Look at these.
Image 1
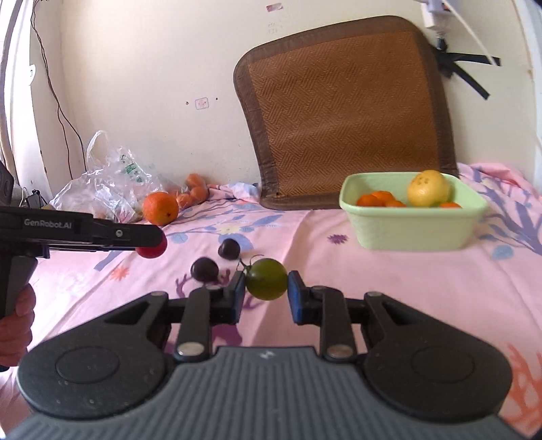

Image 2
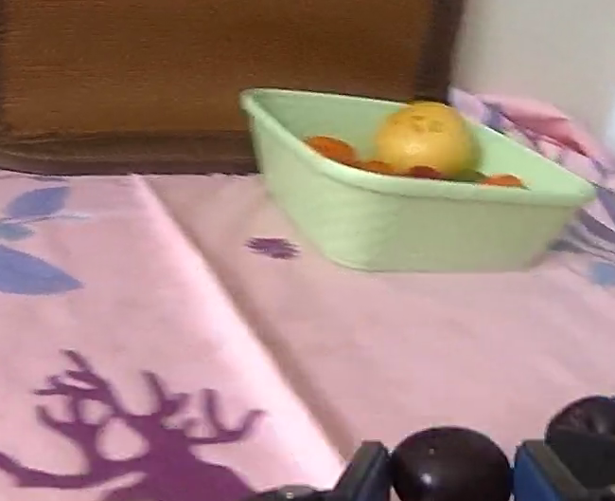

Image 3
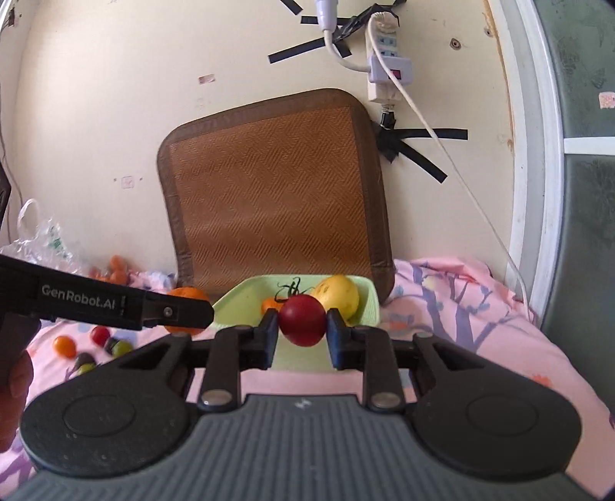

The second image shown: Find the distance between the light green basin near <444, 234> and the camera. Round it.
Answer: 0.34 meters.
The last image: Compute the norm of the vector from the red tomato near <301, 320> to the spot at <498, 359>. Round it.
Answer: 0.24 meters.
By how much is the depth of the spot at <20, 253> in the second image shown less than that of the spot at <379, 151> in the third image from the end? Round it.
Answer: 0.11 meters.
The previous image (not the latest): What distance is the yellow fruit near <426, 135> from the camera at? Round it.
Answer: 0.43 meters.
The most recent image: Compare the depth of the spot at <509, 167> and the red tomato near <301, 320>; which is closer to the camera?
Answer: The red tomato near <301, 320>.
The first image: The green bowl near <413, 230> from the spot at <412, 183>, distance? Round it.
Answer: 0.12 meters.
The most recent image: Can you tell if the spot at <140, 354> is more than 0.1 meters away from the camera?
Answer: No.
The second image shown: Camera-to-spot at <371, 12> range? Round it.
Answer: 0.52 meters.
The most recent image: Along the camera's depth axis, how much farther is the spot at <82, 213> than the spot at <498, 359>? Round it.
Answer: 0.31 meters.
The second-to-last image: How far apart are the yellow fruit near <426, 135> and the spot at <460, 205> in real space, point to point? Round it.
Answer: 0.11 meters.
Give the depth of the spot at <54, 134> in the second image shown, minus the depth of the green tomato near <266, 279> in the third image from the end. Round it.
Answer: 0.28 meters.
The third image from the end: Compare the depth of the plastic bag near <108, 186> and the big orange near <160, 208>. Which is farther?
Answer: The plastic bag.
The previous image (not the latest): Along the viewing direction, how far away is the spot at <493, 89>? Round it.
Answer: 0.63 meters.
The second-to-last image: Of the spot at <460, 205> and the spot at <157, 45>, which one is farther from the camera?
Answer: The spot at <157, 45>.
